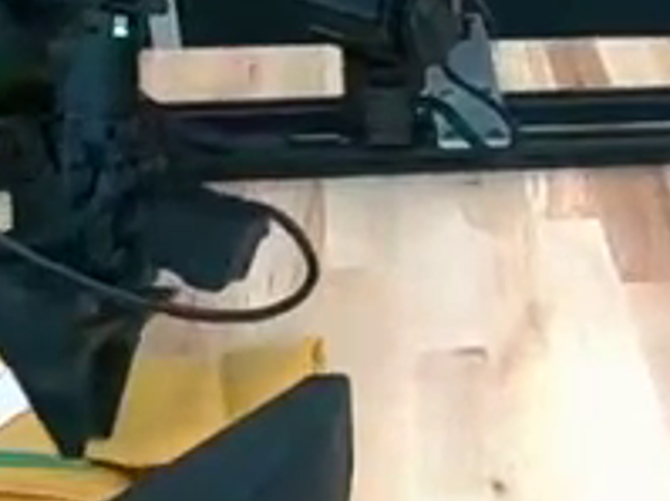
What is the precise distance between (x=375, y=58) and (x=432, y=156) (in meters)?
0.080

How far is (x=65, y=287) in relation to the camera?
0.451 meters

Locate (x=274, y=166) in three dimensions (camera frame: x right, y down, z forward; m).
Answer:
(-0.038, -0.057, 0.748)

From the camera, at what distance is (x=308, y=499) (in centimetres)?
8.9

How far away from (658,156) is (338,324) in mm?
272

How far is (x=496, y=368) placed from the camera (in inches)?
23.59

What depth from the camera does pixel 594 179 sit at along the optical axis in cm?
73.4

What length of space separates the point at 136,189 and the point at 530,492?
235 mm

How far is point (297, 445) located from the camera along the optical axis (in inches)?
3.45

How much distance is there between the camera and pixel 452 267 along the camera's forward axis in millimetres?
670

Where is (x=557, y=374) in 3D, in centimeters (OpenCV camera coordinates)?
(12.3, 6.8, 59.2)

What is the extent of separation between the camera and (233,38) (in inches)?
59.62

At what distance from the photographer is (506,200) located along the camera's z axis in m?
0.721

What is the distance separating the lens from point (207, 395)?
58.4 centimetres

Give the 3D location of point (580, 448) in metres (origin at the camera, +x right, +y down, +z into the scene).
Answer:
(0.126, 0.101, 0.550)
